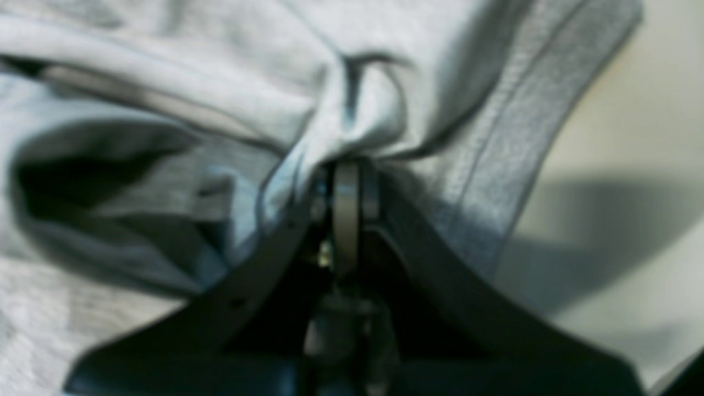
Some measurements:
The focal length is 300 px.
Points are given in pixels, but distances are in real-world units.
> How much is the distance from point (345, 43) to point (610, 234)? Tell me briefly.
That's roughly 14.5 cm.
> Tell me the distance from the viewpoint to point (153, 339). Tell me briefly.
Looks like 5.0 cm.
> Please tell me the depth of point (545, 271) as seen from the camera. Tell me briefly.
I'd estimate 14.0 cm.
> what depth is point (614, 151) at
Tell me briefly.
Approximately 13.3 cm.
